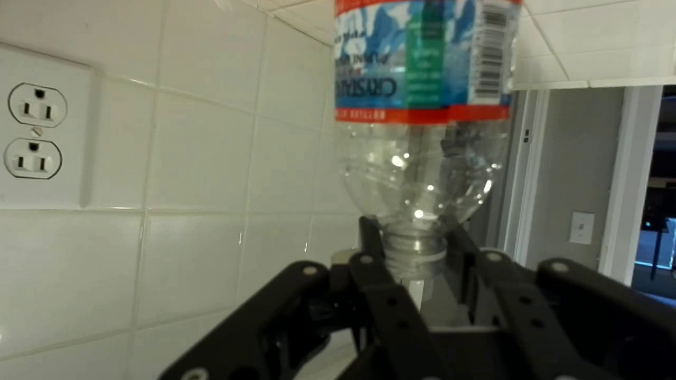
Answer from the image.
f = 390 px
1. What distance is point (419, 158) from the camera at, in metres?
~0.120 m
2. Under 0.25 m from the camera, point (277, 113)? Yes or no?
no
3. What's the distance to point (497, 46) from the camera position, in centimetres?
~11.2 cm
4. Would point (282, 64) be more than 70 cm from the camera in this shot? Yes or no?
no
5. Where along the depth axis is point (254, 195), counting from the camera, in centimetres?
~45.0 cm
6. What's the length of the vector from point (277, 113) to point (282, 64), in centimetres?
~5.8 cm
